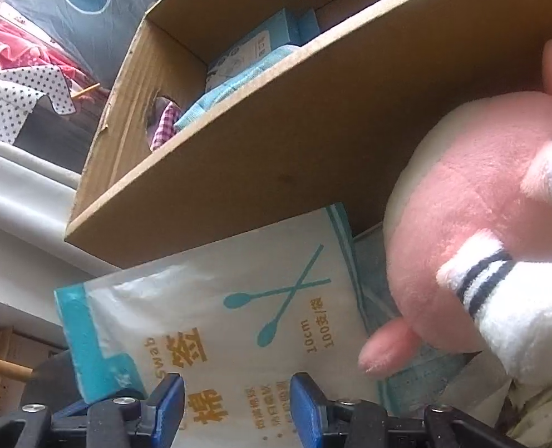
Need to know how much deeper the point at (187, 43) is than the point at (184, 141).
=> 9.3 in
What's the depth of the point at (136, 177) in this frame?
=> 7.2 in
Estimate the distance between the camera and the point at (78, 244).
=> 8.8 in
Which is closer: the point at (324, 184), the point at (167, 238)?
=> the point at (324, 184)
